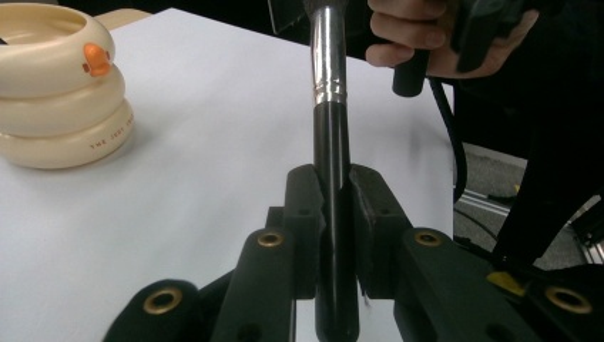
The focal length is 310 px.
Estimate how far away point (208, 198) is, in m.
0.251
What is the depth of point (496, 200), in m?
1.293
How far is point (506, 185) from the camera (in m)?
1.422
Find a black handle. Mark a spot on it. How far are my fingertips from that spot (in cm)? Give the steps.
Where the fingertips would meet: at (328, 192), depth ≈ 11.4 cm
Black handle: at (409, 70), depth ≈ 23.9 cm
Forward = object depth − fingertip depth = 23.9 − 11.4 = 12.5 cm
Right of the fingertips ≈ 7.4 cm
Down from the fingertips ≈ -8.6 cm
Straight-line distance = √(forward² + right² + down²) = √(12.5² + 7.4² + (-8.6)²) = 16.9 cm
